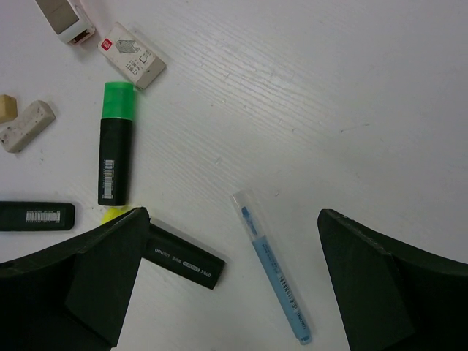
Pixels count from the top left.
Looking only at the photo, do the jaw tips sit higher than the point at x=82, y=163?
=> no
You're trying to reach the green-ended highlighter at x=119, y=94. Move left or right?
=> left
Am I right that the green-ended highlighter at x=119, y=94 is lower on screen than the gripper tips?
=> no
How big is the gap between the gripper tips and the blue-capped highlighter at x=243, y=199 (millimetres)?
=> 78
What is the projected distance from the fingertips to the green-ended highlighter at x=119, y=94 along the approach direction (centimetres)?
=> 12.4
